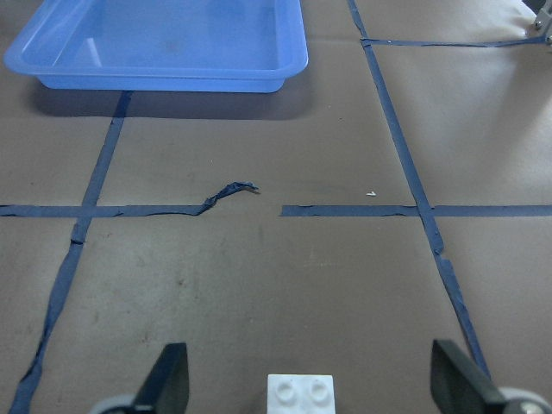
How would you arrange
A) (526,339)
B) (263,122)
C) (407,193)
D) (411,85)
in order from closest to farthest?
(526,339), (407,193), (263,122), (411,85)

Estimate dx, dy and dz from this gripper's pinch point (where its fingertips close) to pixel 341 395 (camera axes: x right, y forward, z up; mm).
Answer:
(22, 49, -40)

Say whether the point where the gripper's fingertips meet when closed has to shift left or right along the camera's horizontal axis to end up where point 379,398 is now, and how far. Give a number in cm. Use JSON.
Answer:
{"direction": "right", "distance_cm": 4.1}

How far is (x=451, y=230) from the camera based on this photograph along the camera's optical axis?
0.923ft

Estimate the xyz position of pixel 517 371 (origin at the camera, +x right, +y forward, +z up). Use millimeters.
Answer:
(133, 220, -91)

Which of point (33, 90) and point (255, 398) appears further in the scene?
point (33, 90)

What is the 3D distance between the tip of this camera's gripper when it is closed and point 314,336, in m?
0.070

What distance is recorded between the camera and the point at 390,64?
41.7cm

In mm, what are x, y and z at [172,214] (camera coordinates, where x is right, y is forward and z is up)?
(-73, 279, -5)

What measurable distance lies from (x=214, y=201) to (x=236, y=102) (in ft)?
0.388

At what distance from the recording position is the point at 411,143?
338mm

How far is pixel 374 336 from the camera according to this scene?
230mm

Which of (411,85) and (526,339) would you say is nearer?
(526,339)

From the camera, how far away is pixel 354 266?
0.848ft

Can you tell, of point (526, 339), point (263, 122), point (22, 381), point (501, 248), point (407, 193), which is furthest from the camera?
point (263, 122)

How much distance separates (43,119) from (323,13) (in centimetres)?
33.4

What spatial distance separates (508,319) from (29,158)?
13.84 inches

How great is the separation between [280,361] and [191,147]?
183 millimetres

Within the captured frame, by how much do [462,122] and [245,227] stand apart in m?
0.226

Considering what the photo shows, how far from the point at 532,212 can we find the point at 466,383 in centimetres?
22.6

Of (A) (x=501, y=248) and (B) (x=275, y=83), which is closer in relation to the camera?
(A) (x=501, y=248)

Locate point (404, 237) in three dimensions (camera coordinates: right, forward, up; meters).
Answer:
(0.087, 0.276, -0.021)

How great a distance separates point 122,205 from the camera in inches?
11.10

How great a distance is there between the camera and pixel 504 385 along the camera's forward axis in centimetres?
21.5

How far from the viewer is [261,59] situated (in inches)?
16.16

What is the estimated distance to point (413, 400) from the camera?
0.209 m

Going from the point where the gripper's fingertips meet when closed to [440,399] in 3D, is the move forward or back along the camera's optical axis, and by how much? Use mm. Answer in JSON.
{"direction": "back", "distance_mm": 22}
